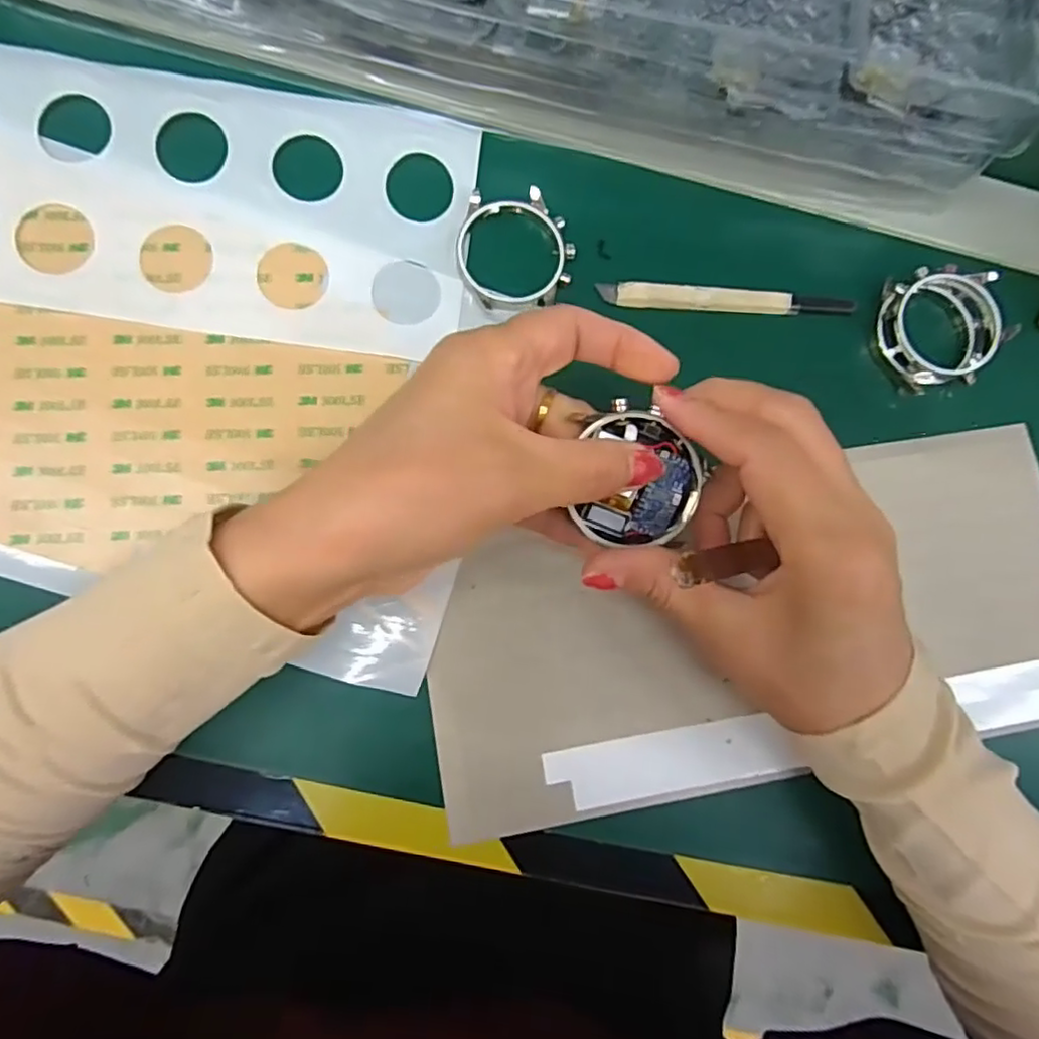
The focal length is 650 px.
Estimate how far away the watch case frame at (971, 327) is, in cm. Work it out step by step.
Edge pixels: (874, 327), (1020, 327)
True size across the line of sight: about 6.4 cm
Size in the image = 1020 - 874 = 146 px
Distance from the camera = focal length * true size / size in the image = 650 * 6.4 / 146 = 28.5 cm
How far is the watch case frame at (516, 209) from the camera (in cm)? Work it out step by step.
Edge pixels: (532, 185), (532, 307)
True size across the line of sight: about 5.2 cm
Size in the image = 307 - 185 = 122 px
Distance from the camera = focal length * true size / size in the image = 650 * 5.2 / 122 = 27.7 cm
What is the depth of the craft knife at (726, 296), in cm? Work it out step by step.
Edge pixels: (597, 293), (854, 305)
True size across the line of sight: about 11.1 cm
Size in the image = sqrt((854 - 597)^2 + (305 - 293)^2) = 257 px
Distance from the camera = focal length * true size / size in the image = 650 * 11.1 / 257 = 28.1 cm
